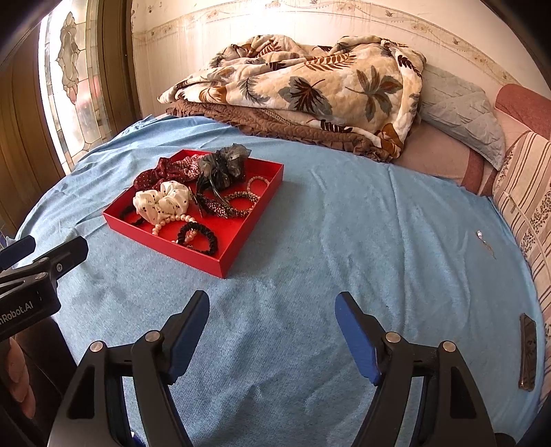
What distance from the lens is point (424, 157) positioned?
0.47m

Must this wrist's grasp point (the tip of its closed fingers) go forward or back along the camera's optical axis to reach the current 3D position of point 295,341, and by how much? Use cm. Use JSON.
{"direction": "forward", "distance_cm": 6.1}

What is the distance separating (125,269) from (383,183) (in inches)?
19.68

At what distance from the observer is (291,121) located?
518 millimetres

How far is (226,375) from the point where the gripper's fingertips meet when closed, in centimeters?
10.4

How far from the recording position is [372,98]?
404 millimetres

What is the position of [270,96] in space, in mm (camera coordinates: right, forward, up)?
(-3, 469, 375)

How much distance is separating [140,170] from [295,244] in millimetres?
409

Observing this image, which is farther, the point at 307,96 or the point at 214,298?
the point at 307,96

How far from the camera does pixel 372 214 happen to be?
0.34 metres

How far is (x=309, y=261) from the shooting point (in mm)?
264

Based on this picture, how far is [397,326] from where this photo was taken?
198mm

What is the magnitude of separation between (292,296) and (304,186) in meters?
0.23

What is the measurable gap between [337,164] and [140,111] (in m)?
1.21

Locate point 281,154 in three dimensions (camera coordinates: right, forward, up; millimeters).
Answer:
(24, 476, 199)

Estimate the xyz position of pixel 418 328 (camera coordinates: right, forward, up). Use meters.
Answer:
(0.176, 0.192, -0.110)

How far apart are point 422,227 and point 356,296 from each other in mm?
215

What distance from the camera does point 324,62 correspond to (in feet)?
1.38

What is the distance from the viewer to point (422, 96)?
13.75 inches

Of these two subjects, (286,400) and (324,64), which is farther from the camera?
(324,64)

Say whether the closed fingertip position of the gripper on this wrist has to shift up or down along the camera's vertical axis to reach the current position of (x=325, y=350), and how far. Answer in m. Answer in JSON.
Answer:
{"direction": "down", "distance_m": 0.075}

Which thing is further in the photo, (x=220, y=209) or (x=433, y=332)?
(x=220, y=209)

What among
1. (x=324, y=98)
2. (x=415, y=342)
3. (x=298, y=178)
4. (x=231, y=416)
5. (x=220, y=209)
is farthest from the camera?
(x=324, y=98)

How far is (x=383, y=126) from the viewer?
18.42 inches

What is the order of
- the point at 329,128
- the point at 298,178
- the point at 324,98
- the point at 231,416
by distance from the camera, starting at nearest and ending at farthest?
the point at 231,416, the point at 298,178, the point at 324,98, the point at 329,128

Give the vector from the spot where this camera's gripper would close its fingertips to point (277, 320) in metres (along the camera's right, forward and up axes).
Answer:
(0.004, 0.076, -0.049)

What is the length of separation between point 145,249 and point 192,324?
0.22 metres
